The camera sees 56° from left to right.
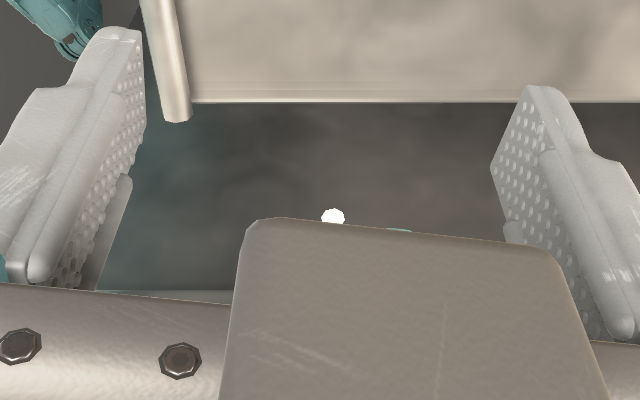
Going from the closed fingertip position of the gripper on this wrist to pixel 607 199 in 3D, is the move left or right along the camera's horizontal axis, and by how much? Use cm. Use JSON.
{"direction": "right", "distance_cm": 5.4}

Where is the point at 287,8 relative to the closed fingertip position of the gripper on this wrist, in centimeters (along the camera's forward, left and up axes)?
(12.6, 1.8, 6.5)

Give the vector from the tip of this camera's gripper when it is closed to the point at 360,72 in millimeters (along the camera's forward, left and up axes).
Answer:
(148, -18, 40)

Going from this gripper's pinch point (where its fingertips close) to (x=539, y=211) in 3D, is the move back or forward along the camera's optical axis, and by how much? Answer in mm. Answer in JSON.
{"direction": "back", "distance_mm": 21}

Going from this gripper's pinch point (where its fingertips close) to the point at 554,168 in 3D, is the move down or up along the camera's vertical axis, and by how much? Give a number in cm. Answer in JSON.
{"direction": "down", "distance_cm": 1.8}

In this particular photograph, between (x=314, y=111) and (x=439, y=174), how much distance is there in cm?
16.8

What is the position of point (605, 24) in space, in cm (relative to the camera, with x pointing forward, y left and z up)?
(28.7, -13.7, 8.4)

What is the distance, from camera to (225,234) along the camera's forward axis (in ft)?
1.744

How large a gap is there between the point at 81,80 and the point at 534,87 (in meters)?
0.106

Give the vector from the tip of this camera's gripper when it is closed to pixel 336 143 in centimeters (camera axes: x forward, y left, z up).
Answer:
(47.6, -1.5, 3.5)

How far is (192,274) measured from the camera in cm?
49.7

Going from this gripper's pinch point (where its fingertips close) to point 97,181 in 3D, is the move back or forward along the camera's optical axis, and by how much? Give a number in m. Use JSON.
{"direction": "back", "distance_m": 0.037}

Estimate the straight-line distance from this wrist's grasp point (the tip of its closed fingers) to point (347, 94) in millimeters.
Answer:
160

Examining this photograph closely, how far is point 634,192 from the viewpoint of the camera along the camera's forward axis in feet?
0.401

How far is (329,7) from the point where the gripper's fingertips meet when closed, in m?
0.142

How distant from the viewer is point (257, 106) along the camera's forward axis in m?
0.686

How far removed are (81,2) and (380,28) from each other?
850mm

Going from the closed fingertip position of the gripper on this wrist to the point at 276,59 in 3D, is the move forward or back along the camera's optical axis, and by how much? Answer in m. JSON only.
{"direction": "forward", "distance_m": 0.144}

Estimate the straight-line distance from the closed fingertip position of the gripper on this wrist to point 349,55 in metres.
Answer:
0.150

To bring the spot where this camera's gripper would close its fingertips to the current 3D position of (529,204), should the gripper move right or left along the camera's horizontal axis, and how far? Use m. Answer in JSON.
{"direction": "right", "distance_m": 0.047}
